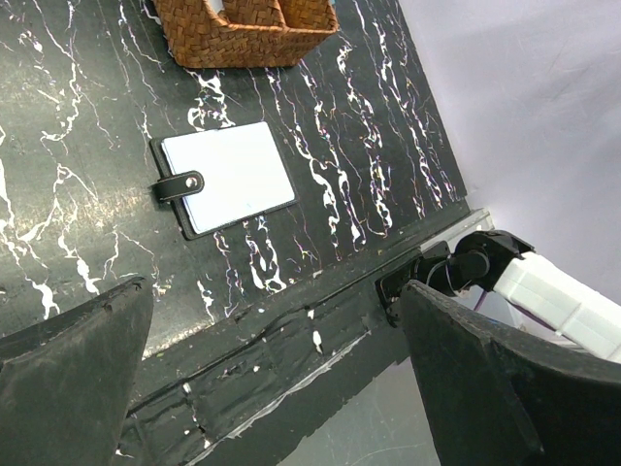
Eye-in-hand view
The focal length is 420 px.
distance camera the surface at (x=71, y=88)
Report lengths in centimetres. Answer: 35.3 cm.
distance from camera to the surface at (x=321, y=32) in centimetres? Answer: 48.3 cm.
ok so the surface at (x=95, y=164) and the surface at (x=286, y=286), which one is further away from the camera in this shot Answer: The surface at (x=286, y=286).
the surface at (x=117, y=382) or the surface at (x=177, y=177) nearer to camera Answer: The surface at (x=117, y=382).
